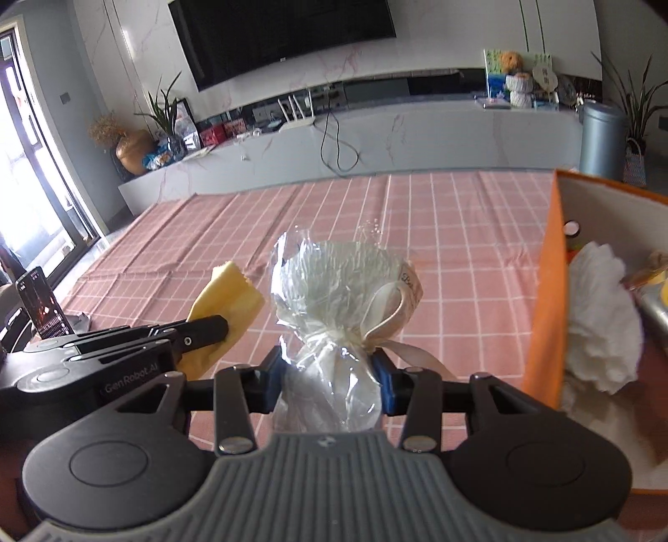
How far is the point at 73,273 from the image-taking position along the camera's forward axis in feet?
6.271

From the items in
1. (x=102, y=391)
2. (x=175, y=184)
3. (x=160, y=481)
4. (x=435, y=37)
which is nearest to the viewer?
(x=160, y=481)

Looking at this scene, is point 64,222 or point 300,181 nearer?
point 300,181

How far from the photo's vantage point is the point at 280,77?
4.998 ft

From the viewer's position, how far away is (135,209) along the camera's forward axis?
2.239 m

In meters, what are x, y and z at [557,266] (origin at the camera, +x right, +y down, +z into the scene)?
(0.163, -0.011, 0.180)

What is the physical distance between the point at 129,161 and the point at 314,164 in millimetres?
1499

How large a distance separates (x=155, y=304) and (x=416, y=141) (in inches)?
53.77

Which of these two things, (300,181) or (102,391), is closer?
(102,391)

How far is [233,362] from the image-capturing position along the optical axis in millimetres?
322

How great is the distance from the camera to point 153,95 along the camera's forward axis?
170.5 cm

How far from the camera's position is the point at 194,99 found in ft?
5.653

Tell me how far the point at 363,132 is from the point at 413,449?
1.569m

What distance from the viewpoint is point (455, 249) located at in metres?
0.367

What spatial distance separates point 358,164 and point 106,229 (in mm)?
2188

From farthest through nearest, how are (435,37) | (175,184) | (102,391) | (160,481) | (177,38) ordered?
1. (175,184)
2. (177,38)
3. (435,37)
4. (102,391)
5. (160,481)

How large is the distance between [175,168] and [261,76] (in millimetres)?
838

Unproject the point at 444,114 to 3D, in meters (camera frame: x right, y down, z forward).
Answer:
(0.537, -0.779, 1.238)

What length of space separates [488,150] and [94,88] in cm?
296.3

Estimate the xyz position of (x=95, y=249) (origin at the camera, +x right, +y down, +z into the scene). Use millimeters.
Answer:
(-1952, -268, 2072)

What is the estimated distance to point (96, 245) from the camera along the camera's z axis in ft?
6.918

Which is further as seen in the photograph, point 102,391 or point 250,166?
point 250,166

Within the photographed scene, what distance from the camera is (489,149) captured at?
4.198 ft
